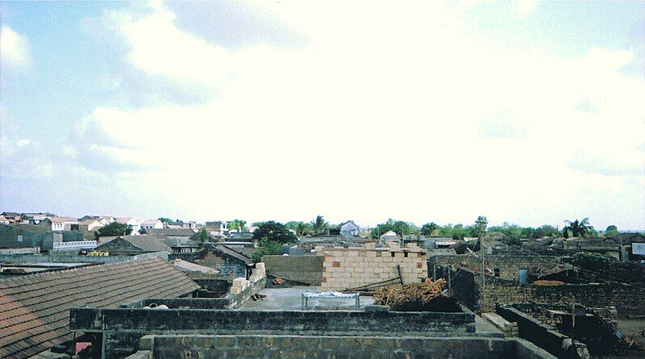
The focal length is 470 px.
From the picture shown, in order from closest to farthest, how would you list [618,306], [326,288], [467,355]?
[467,355]
[326,288]
[618,306]

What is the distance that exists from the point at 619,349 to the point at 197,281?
19.3 metres

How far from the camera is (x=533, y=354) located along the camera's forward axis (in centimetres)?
668

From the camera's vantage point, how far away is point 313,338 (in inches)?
308

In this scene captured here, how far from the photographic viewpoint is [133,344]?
9.17m

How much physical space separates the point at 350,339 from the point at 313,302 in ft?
18.7

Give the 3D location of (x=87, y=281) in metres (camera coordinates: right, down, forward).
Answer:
(-7.39, 3.19, 14.83)

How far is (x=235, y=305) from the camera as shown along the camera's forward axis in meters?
12.0

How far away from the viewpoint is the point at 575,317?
61.2 feet

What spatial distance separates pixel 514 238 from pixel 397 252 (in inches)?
2631

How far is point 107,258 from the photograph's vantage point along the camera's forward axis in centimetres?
2228

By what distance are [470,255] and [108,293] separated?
25.3 metres

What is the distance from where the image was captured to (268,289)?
55.3 ft

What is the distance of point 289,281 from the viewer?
20.0m

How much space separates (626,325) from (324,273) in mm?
16583

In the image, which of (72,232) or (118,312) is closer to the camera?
(118,312)

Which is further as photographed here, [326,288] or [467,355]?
[326,288]

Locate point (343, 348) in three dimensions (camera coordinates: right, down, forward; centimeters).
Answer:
(35, 280, 781)

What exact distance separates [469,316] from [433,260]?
24640mm

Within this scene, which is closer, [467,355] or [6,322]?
[467,355]

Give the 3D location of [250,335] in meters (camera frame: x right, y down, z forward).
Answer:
(-1.22, 2.64, 8.00)

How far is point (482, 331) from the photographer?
11602 mm

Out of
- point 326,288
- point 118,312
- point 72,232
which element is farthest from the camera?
point 72,232
